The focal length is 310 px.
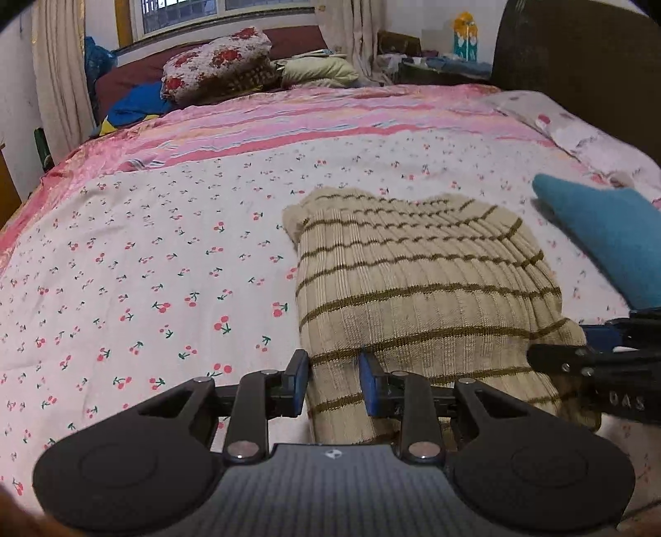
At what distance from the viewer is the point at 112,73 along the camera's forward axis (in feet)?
4.236

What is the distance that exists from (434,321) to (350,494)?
0.117 metres

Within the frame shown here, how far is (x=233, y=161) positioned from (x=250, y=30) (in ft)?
4.390

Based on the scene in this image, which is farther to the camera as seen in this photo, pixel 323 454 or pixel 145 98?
pixel 145 98

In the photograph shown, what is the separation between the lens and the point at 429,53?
1.580 metres

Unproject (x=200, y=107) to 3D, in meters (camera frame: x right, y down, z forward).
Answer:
(-0.488, -0.657, 0.915)

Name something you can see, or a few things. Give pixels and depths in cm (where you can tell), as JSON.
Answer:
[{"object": "teal garment", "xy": [607, 231]}, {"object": "dark headboard", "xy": [578, 62]}, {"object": "cherry-print bedsheet", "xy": [144, 269], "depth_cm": 27.2}]

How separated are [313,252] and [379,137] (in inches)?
16.48

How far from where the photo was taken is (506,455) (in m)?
0.051

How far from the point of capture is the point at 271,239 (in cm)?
30.6

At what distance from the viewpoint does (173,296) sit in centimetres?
24.5

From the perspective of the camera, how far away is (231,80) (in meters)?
1.268

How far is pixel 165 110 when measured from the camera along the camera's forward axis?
4.293 ft

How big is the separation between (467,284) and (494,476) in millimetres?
130

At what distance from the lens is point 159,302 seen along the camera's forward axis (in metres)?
0.239

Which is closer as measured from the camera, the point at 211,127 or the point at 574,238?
the point at 574,238

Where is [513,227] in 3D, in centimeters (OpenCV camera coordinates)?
(14.1, -4.6, 20.8)

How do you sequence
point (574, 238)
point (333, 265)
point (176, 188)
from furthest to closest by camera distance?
1. point (176, 188)
2. point (574, 238)
3. point (333, 265)
